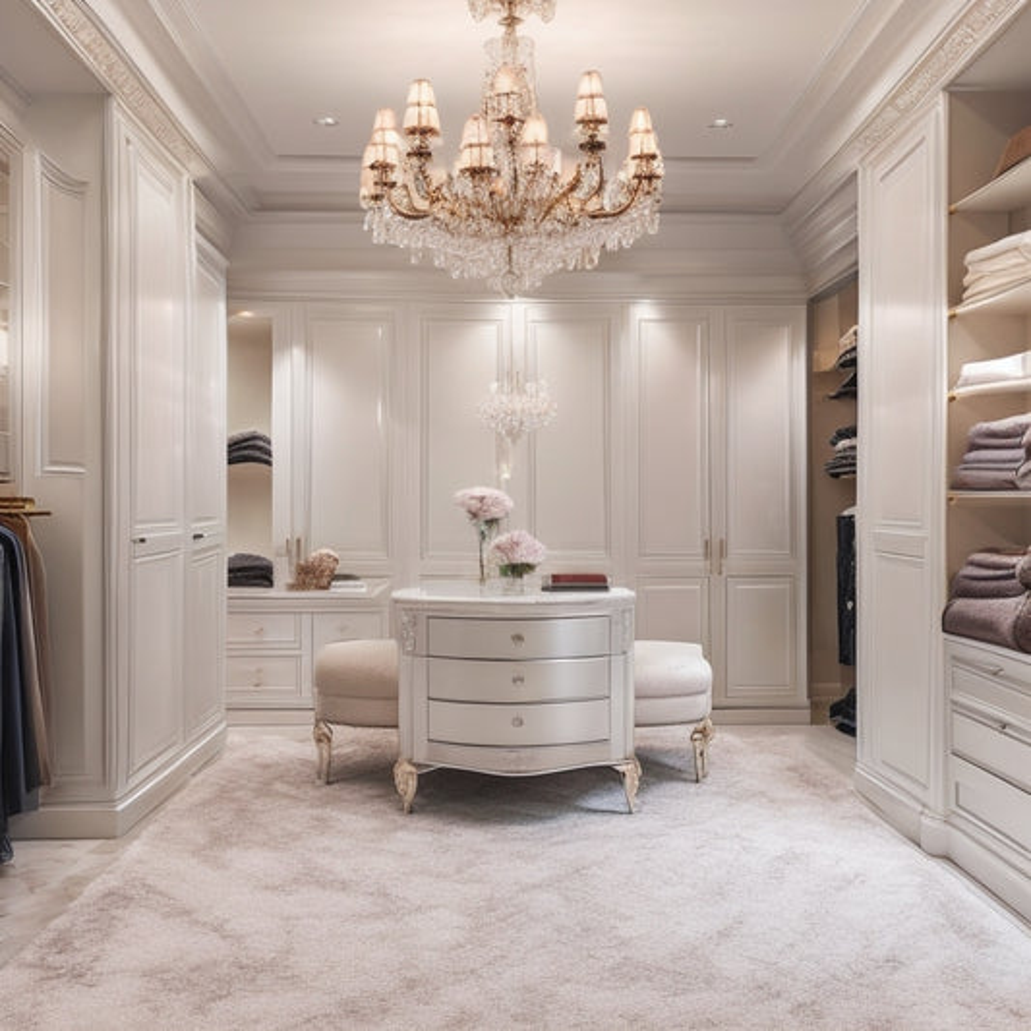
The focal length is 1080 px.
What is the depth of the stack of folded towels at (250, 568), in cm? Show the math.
Edge pixels: (227, 570), (273, 570)
Real size ≈ 24.0 cm
Size in the image = 273 - 227 = 46 px
Depth = focal length * real size / size in the image = 1080 * 24.0 / 46 = 563.5 cm
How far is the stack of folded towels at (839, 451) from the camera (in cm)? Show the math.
Edge pixels: (842, 427), (841, 478)
Real size ≈ 25.6 cm
Size in the image = sqrt((842 - 841)^2 + (478 - 427)^2) = 51 px
Depth = focal length * real size / size in the image = 1080 * 25.6 / 51 = 542.1 cm
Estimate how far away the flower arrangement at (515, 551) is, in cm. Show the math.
Edge pixels: (491, 553), (546, 553)
Real size ≈ 21.2 cm
Size in the image = 546 - 491 = 55 px
Depth = focal length * real size / size in the image = 1080 * 21.2 / 55 = 416.3 cm
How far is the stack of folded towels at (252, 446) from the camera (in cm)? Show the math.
Edge pixels: (226, 448), (272, 449)
Real size ≈ 24.4 cm
Size in the image = sqrt((272 - 226)^2 + (449 - 448)^2) = 46 px
Depth = focal length * real size / size in the image = 1080 * 24.4 / 46 = 572.9 cm
